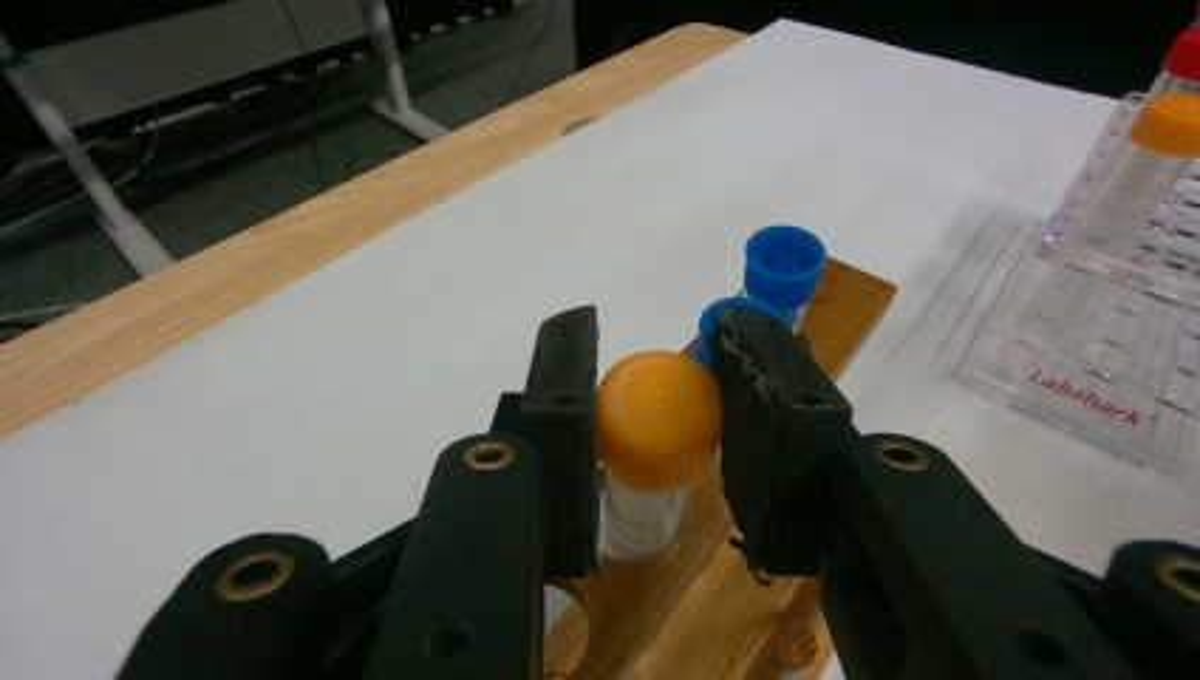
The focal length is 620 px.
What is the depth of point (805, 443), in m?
0.073
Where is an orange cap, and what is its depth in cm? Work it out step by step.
Position in the image: (660, 392)
Opposite edges: (659, 352), (659, 488)
Size in the image = 488 - 352 = 136 px
Physical size ≈ 2.0 cm
Distance = focal length × physical size / size in the image = 620 × 2.0 / 136 = 9.1 cm
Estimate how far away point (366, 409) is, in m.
0.256
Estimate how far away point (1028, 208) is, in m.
0.352
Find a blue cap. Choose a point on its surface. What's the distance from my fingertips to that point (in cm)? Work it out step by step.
Where the fingertips would meet: pixel (652, 381), depth ≈ 11.4 cm
Blue cap: pixel (785, 247), depth ≈ 13.1 cm
Ahead = object depth - fingertip depth = 13.1 - 11.4 = 1.7 cm
Right of the fingertips ≈ 3.0 cm
Down from the fingertips ≈ -2.7 cm
Total distance = √(ahead² + right² + down²) = √(1.7² + 3.0² + (-2.7)²) = 4.4 cm
